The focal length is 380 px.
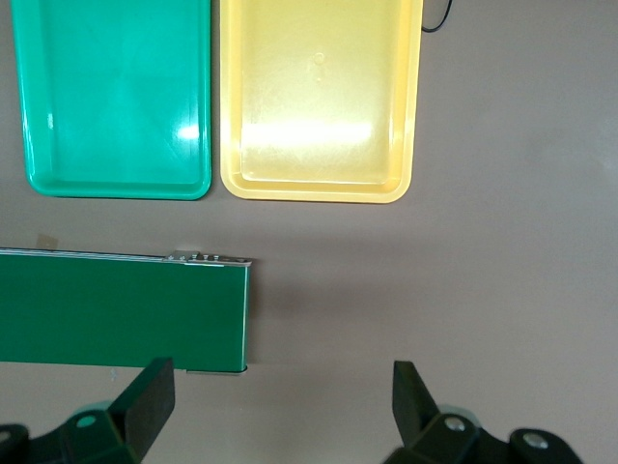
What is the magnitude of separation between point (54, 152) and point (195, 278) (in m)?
0.278

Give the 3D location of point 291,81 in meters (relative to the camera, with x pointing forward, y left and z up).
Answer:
(0.522, 0.029, 0.212)

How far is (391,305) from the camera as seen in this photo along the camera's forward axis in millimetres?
574

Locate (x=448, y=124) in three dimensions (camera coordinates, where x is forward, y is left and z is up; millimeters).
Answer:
(536, -197, 157)

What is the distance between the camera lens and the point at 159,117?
52.4cm

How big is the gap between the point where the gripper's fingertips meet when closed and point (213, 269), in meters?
0.348

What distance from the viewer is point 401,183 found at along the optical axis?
52.4 centimetres

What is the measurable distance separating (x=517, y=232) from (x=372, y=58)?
0.335m

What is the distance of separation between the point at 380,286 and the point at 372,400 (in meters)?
0.189

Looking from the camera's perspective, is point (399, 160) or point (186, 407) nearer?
point (399, 160)

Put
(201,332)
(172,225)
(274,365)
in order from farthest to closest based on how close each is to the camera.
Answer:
1. (274,365)
2. (172,225)
3. (201,332)

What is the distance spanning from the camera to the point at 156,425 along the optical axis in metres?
0.133

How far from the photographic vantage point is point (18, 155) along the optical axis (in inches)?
20.75

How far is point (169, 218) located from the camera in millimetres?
546

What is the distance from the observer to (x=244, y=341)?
1.688 ft

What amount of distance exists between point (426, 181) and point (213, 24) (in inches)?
14.54

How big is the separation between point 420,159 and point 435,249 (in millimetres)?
136

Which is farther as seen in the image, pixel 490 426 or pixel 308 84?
pixel 490 426

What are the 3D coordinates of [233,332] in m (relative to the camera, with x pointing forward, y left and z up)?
(0.507, 0.106, -0.134)

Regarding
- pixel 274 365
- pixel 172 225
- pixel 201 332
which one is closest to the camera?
pixel 201 332

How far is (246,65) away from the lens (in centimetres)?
51.6

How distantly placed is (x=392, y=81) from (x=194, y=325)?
433 mm

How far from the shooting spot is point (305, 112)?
52.9 centimetres

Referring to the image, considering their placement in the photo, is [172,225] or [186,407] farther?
[186,407]

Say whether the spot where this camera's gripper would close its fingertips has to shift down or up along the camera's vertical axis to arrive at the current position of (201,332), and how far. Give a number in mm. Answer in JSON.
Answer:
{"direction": "down", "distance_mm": 73}

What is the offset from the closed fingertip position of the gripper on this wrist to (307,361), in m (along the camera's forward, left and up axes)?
(0.420, -0.005, -0.140)

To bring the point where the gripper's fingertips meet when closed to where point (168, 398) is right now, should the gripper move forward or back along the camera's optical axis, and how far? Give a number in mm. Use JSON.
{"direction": "back", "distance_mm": 18}
